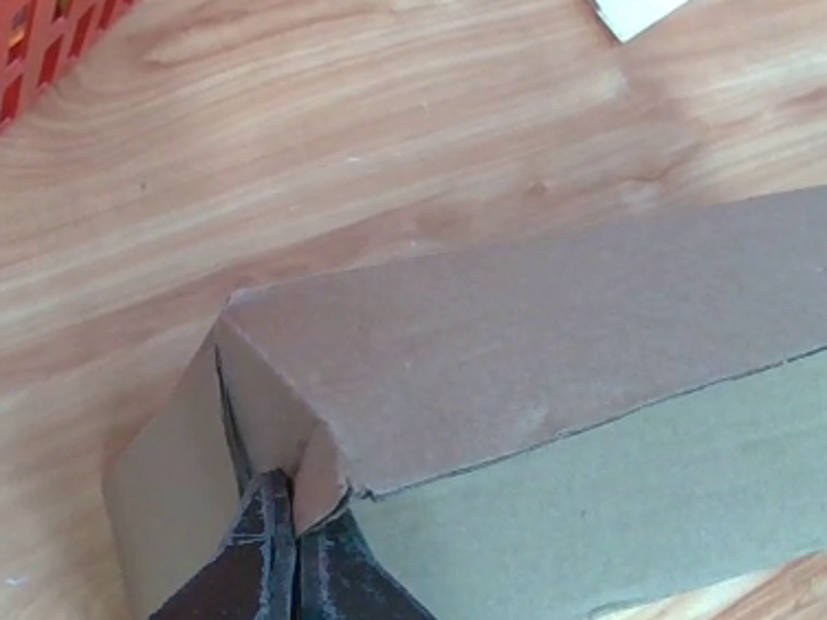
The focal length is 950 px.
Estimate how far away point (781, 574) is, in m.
0.41
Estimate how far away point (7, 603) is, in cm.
31.0
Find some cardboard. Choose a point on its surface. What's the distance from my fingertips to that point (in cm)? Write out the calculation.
Where the fingertips would meet: pixel (296, 498), depth: about 14.9 cm
Cardboard: pixel (601, 399), depth: about 14.1 cm
Ahead = object depth - fingertip depth = 14.1 - 14.9 = -0.8 cm
Right of the fingertips: about 4.5 cm
Down from the fingertips: about -1.6 cm
Distance = sqrt(ahead^2 + right^2 + down^2) = sqrt((-0.8)^2 + 4.5^2 + (-1.6)^2) = 4.8 cm
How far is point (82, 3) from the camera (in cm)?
27.5
